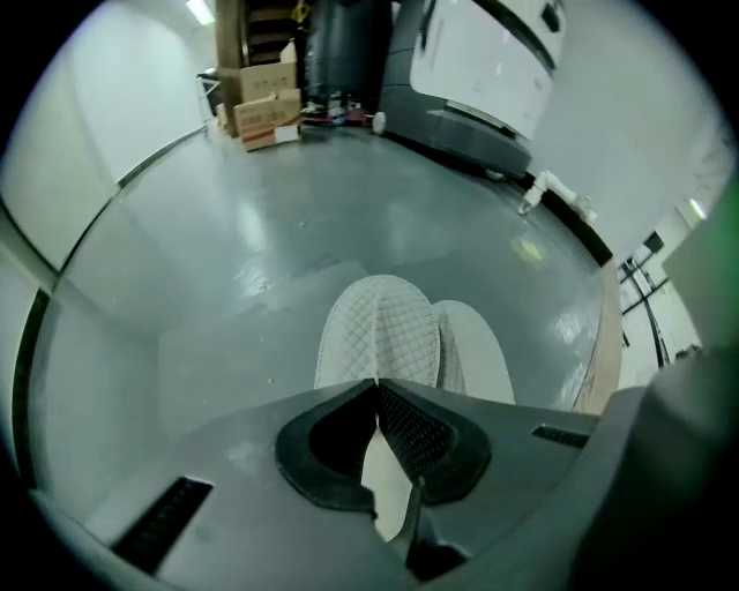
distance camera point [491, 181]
0.596 m

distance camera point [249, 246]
0.248 m

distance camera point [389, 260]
0.261 m

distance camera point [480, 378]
0.167 m

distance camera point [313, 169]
0.430 m

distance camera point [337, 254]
0.257 m

